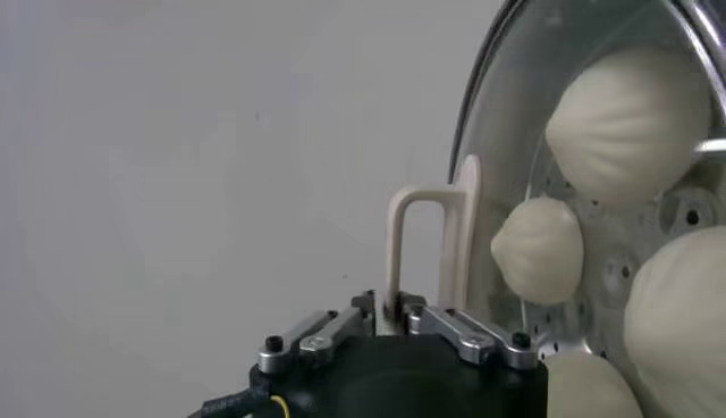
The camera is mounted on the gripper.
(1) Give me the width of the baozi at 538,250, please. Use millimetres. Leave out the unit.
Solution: 57
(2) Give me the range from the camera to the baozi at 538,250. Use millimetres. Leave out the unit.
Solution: 248
